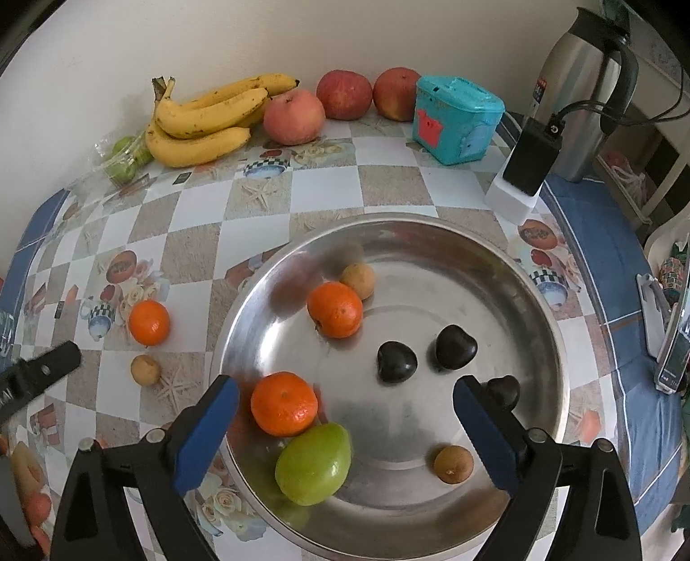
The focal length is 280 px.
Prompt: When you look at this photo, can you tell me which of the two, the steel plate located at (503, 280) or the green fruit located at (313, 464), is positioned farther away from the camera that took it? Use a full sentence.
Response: Between the steel plate located at (503, 280) and the green fruit located at (313, 464), the one lying at greater depth is the steel plate.

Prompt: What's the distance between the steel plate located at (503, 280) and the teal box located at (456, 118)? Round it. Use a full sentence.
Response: The steel plate located at (503, 280) and the teal box located at (456, 118) are 16 cm apart.

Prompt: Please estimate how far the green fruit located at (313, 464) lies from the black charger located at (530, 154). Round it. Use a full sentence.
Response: From the green fruit located at (313, 464) to the black charger located at (530, 154) it is 28 cm.

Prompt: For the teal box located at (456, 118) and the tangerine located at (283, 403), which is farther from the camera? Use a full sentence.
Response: Of the teal box located at (456, 118) and the tangerine located at (283, 403), the camera is farther from the teal box.

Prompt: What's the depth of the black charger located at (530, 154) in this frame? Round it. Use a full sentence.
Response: Along the camera's viewing axis, the black charger located at (530, 154) is 18 cm out.

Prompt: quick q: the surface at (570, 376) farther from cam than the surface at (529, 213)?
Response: no

